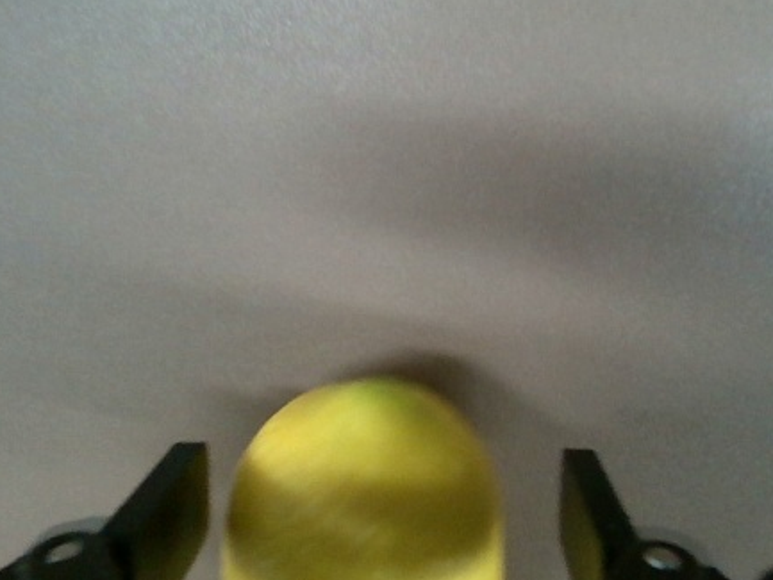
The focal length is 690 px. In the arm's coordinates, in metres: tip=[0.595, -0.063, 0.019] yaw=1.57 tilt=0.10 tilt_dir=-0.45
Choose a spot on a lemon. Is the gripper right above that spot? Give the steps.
Lemon: at (365, 516)
Spot straight below the gripper: (385, 490)
Gap right in the image: about 0.000 m
Gap up in the image: about 0.012 m (measured parallel to the ground, though from here the point appears below the landing spot)
Image right, in the arm's axes = (cos(yaw), sin(yaw)) = (cos(1.57), sin(1.57)) = (0.001, 1.000)
Image up, in the arm's axes = (-sin(yaw), cos(yaw)) = (-1.000, 0.001)
Move = gap right * image right + gap up * image up = 0.000 * (0.001, 1.000) + 0.012 * (-1.000, 0.001) = (-0.012, 0.000) m
New position = tip + move = (0.595, -0.063) + (-0.012, 0.000) = (0.583, -0.063) m
Distance to move = sqrt((-0.012)^2 + 0.000^2) = 0.012 m
Lined up (within 0.02 m)? 0.012 < 0.02, so yes
